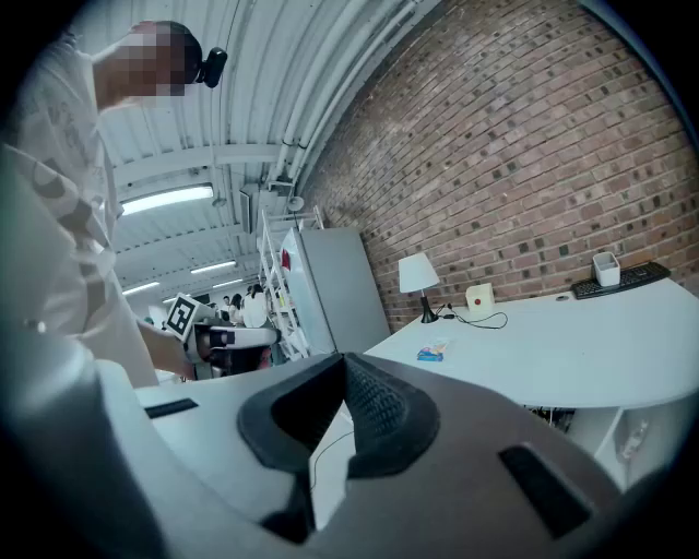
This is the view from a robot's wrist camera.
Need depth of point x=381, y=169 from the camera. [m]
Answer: 1.068 metres
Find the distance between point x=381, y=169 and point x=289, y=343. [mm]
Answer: 2307 millimetres
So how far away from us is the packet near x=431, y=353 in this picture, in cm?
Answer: 48.9 centimetres
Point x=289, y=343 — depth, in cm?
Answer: 215.6 centimetres
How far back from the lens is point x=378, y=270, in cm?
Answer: 135.4 centimetres
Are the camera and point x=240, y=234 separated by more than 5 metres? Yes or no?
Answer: no
